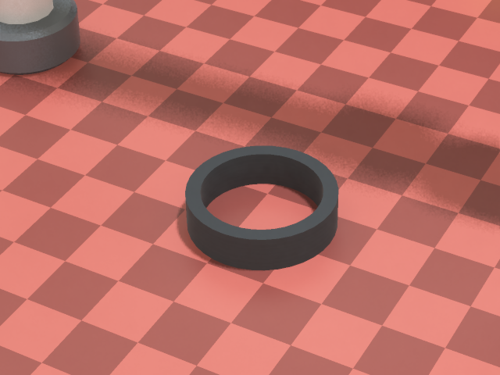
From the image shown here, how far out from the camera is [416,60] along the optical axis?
980 millimetres

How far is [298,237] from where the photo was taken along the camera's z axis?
2.587 feet

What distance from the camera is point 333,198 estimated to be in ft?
2.67

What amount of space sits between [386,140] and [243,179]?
10.8 centimetres

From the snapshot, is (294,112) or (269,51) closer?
(294,112)

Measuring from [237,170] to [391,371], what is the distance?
0.19m

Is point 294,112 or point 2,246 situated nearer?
point 2,246

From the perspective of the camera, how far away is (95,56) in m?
0.99

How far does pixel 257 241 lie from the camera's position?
78.4 centimetres

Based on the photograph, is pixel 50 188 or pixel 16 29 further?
pixel 16 29

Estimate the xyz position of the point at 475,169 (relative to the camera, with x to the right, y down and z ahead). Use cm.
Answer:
(14.8, -1.2, 87.3)

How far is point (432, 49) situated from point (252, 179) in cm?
21.1

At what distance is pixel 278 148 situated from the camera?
2.804 ft

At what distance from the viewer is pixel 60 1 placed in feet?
3.24

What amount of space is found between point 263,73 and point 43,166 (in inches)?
7.25

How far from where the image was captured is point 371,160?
883mm

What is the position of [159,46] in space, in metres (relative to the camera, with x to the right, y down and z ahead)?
(-0.068, -0.106, 1.002)

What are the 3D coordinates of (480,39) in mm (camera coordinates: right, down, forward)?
(174, -112, 1002)

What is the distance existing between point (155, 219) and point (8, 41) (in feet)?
0.67

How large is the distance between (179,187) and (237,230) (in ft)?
0.28

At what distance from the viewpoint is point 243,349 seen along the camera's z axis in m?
0.74

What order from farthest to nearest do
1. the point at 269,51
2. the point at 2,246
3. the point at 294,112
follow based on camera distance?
the point at 269,51, the point at 294,112, the point at 2,246

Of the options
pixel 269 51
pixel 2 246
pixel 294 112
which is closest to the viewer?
pixel 2 246
